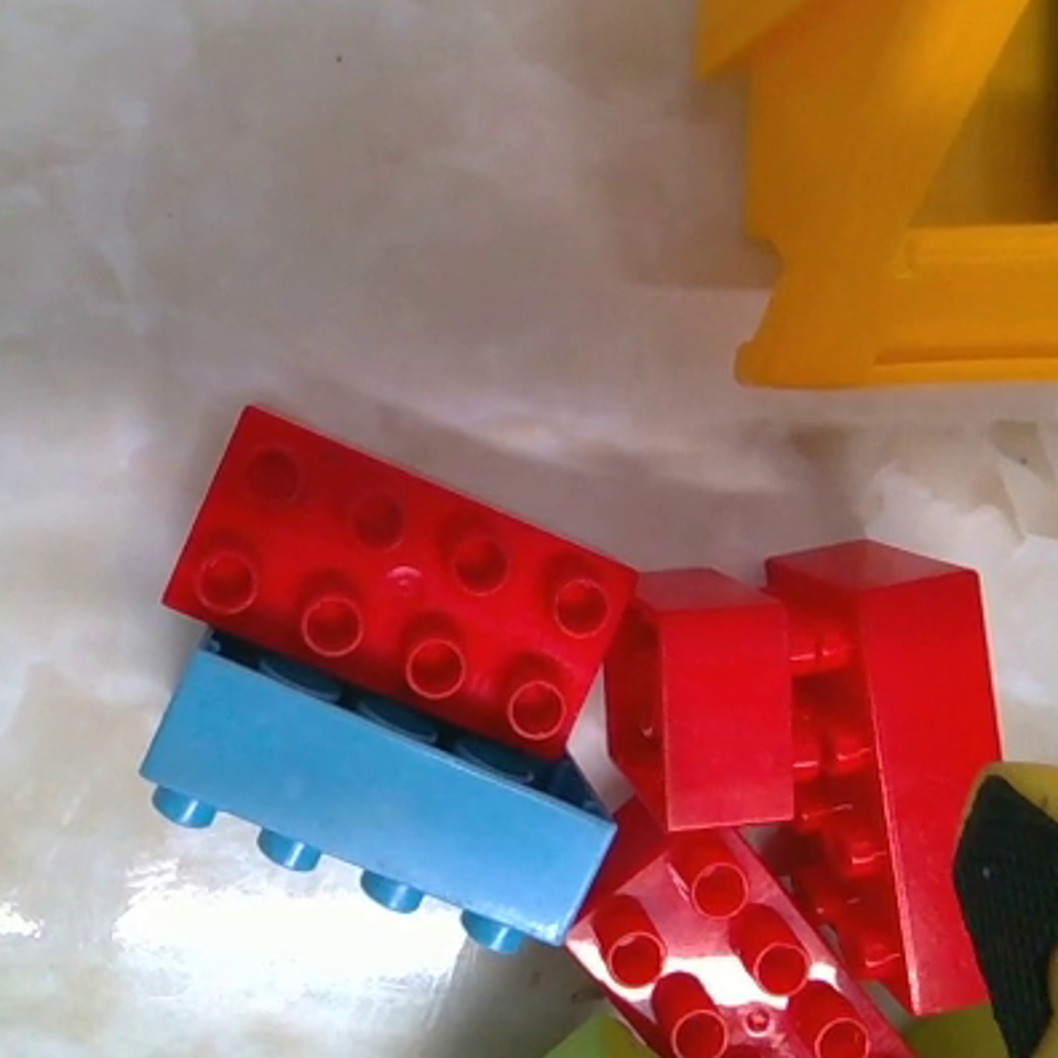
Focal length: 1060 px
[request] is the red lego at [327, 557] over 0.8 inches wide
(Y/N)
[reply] Y
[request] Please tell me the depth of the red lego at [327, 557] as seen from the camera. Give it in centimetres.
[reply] About 15.3 centimetres from the camera.
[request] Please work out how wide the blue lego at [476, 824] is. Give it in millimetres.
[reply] Close to 24 millimetres.
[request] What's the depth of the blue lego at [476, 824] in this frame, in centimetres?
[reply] It's 14.4 centimetres away.
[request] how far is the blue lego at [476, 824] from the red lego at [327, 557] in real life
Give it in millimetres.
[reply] It's about 43 millimetres.
